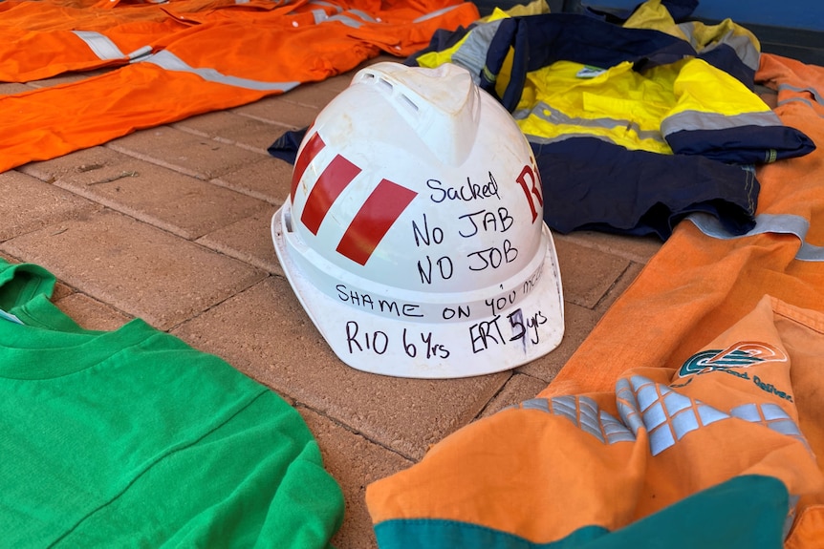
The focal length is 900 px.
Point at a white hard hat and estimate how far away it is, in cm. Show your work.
Position in the image: (421, 228)
Edge pixels: (360, 71), (475, 374)
Size in the image = sqrt((475 - 360)^2 + (374 - 71)^2) = 324 px
Physical size ≈ 24.8 cm
Distance = focal length * physical size / size in the image = 900 * 24.8 / 324 = 68.9 cm
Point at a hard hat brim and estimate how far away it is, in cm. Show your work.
Position in the image: (432, 338)
Edge pixels: (309, 315), (561, 338)
Size in the image = sqrt((561 - 309)^2 + (338 - 315)^2) = 253 px
Physical size ≈ 19.7 cm
Distance = focal length * physical size / size in the image = 900 * 19.7 / 253 = 70.1 cm
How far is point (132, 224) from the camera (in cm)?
85.9
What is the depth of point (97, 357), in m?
0.632
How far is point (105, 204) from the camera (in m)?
0.892
